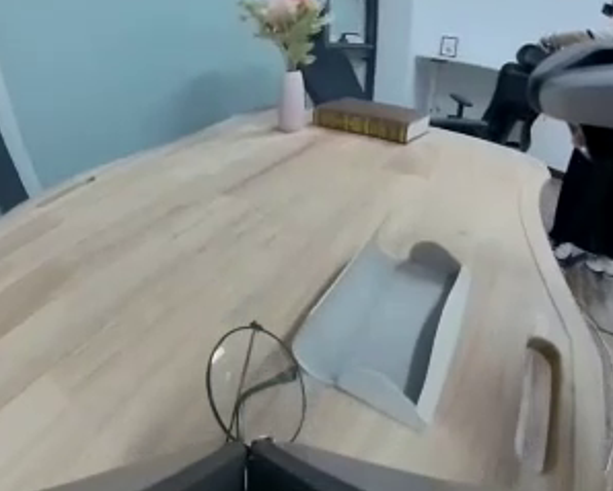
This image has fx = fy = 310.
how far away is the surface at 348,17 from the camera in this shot 1995 mm, roughly.
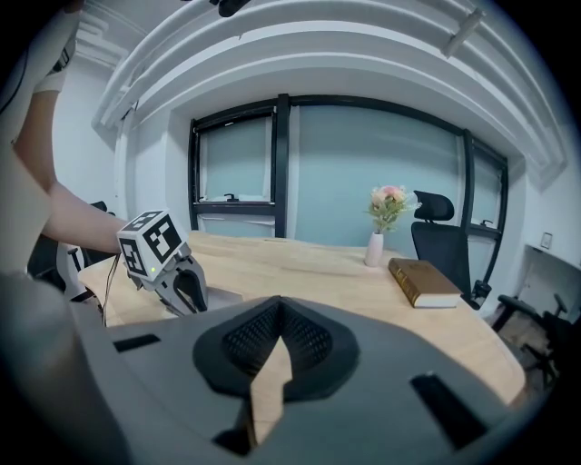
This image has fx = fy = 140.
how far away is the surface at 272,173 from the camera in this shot 948 mm, roughly.
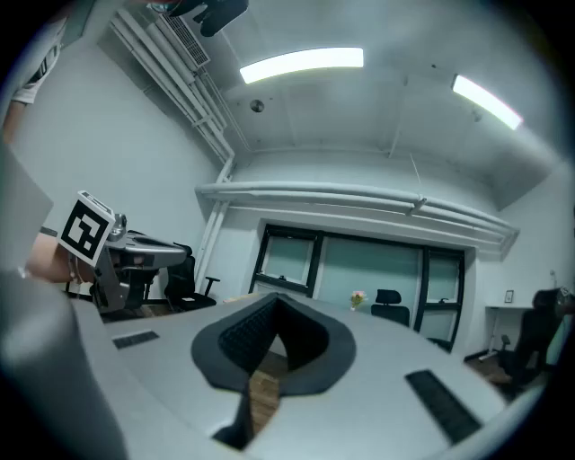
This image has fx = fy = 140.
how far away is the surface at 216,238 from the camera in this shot 2180 mm, roughly.
